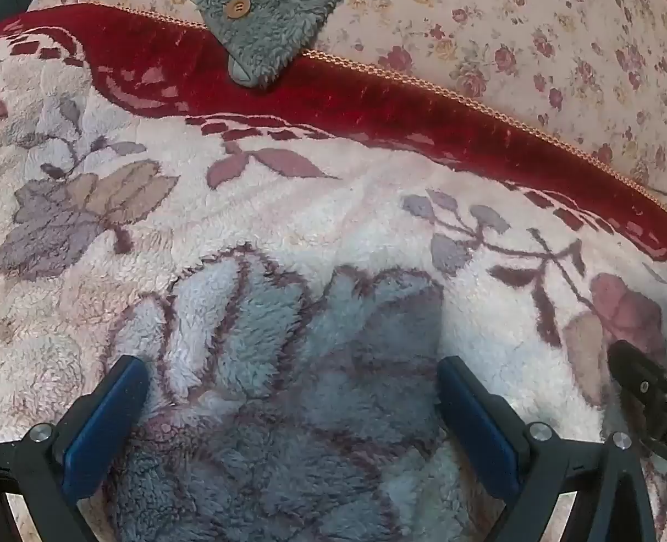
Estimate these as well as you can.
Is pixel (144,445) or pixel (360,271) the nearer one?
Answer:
pixel (144,445)
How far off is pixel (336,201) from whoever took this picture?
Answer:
174 millimetres
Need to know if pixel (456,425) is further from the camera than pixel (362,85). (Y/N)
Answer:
N
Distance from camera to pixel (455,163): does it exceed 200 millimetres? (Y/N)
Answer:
Y
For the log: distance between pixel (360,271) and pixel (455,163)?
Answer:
170 millimetres
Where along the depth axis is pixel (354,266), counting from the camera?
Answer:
142 millimetres
